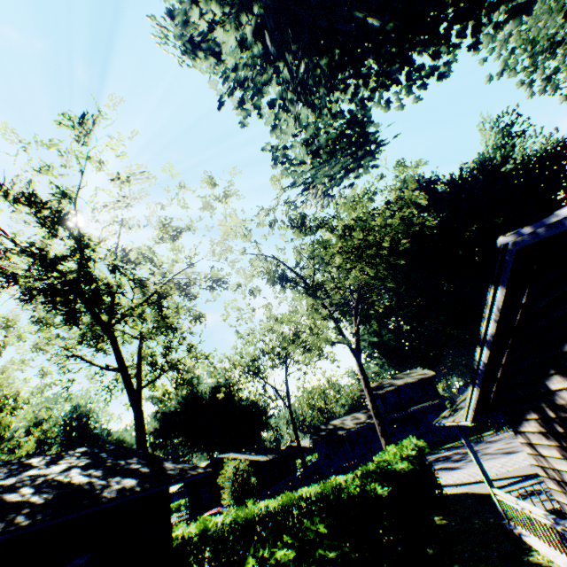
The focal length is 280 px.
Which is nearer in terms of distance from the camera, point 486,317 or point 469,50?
point 486,317

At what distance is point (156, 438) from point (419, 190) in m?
64.6

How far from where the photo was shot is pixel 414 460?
38.4ft

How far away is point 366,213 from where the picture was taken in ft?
79.7

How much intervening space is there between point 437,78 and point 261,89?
4522mm

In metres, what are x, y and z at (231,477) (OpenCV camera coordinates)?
(-3.88, 14.54, 21.20)

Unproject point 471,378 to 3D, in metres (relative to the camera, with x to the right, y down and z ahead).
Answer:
(4.38, 2.22, 6.60)

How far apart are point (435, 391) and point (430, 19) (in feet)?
151

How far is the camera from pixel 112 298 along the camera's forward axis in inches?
679

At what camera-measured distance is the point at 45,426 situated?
30375 millimetres

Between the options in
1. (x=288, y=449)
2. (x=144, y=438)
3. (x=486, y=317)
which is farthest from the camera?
(x=288, y=449)

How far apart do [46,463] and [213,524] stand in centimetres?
1210

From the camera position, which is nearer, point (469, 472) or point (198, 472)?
point (198, 472)

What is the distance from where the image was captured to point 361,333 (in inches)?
1585

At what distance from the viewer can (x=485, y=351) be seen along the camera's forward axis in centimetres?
568

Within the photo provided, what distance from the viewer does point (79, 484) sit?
7.56 m

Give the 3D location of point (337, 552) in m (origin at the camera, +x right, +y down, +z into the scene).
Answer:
(0.84, 4.22, 4.45)

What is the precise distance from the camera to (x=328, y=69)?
19.4 feet

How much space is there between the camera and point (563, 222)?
3.06m

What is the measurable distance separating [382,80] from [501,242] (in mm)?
6632

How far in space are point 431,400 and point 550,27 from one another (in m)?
40.8

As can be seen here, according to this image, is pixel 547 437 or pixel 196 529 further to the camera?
pixel 196 529

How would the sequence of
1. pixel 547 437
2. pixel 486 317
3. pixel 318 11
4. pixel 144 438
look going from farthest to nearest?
pixel 144 438 > pixel 547 437 > pixel 486 317 > pixel 318 11
